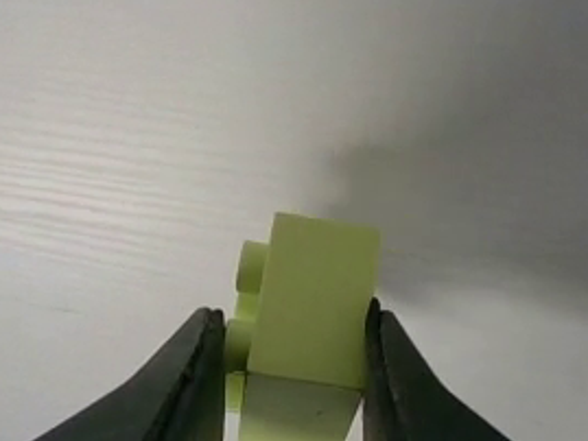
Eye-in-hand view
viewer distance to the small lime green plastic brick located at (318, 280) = 14.4 centimeters
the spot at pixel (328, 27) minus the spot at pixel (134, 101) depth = -3.0 centimeters
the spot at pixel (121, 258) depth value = 22.6 centimeters
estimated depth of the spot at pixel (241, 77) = 16.2 centimeters
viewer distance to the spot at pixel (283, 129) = 16.9 centimeters
